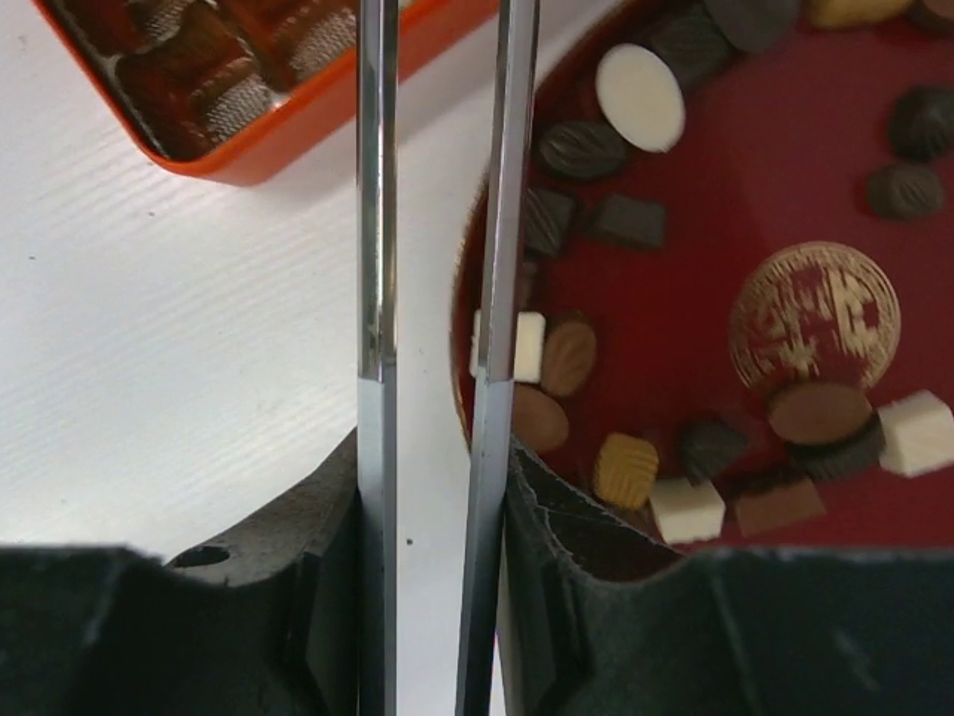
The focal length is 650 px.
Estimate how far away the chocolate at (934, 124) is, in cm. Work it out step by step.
Physical size ≈ 2.6 cm
Edges: (929, 160), (941, 87)
Size in the image = √((941 - 929)² + (160 - 87)²) = 74 px
Depth = focal length × physical size / size in the image = 650 × 2.6 / 74 = 22.8 cm
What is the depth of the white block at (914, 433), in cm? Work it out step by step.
Physical size ≈ 3.0 cm
Edges: (904, 400), (927, 472)
Size in the image = √((927 - 904)² + (472 - 400)²) = 76 px
Depth = focal length × physical size / size in the image = 650 × 3.0 / 76 = 25.7 cm
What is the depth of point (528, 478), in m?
0.105
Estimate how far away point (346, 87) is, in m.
0.223
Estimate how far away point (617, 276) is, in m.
0.265
